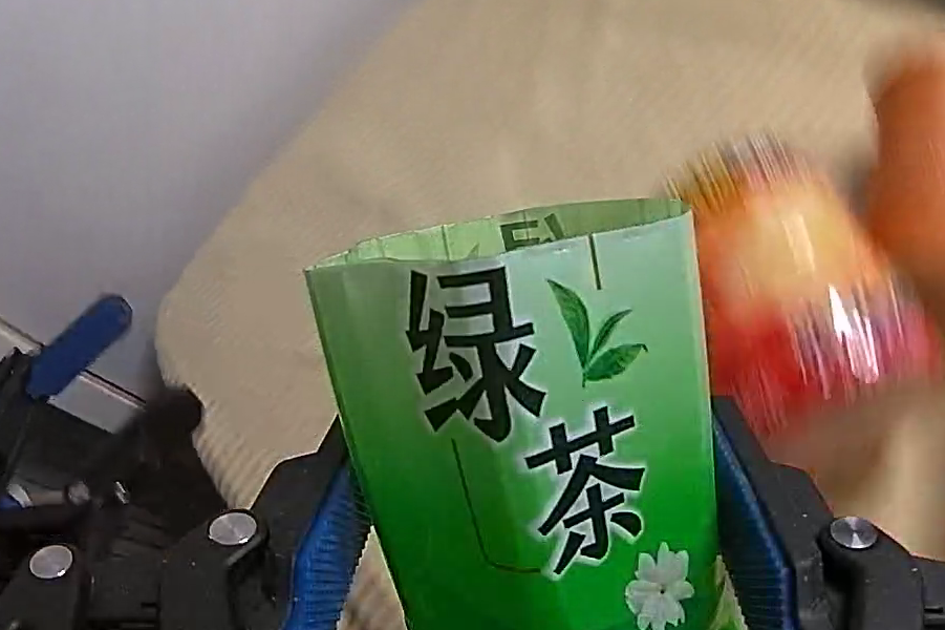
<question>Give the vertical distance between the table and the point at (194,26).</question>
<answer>97 mm</answer>
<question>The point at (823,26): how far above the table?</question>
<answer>0 mm</answer>
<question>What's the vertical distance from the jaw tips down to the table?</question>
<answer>118 mm</answer>
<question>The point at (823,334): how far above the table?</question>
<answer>82 mm</answer>
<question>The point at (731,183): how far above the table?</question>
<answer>76 mm</answer>
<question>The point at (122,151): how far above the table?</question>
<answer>71 mm</answer>
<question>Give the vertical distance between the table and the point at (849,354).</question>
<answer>80 mm</answer>
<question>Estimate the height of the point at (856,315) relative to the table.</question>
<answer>80 mm</answer>
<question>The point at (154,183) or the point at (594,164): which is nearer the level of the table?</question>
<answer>The point at (594,164)</answer>
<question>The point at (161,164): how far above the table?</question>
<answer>39 mm</answer>
